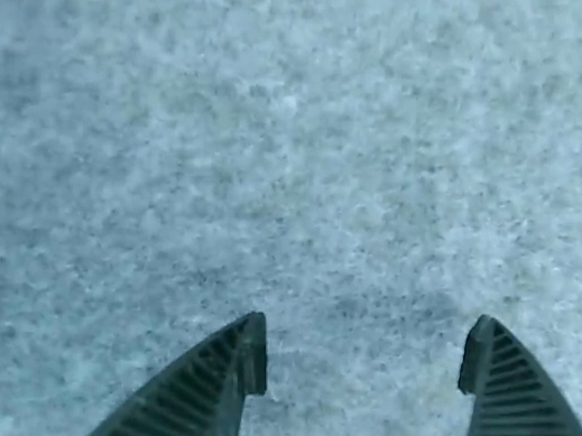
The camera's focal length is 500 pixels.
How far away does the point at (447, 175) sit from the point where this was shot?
Approximately 13.0 centimeters.
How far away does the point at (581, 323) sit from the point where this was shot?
Approximately 13.0 centimeters.
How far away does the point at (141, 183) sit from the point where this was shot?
Approximately 12.7 centimeters.
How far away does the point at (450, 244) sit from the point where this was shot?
Approximately 12.9 centimeters.
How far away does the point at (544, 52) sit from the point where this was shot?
Approximately 13.3 centimeters.
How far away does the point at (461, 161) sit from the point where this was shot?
Approximately 13.0 centimeters.
